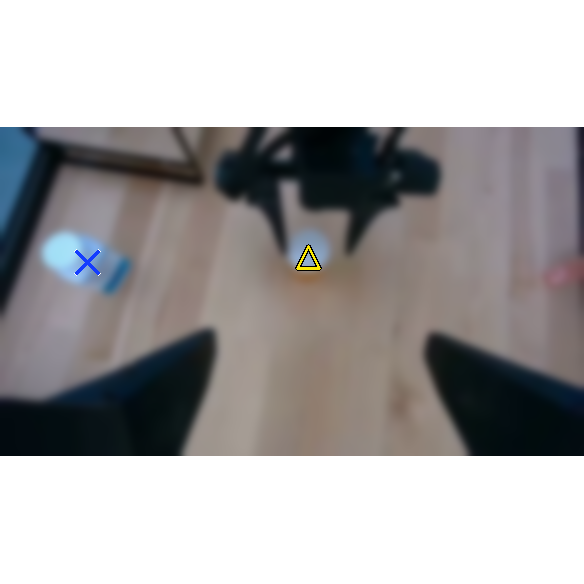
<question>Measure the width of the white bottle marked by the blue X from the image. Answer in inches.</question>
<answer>1.9in</answer>
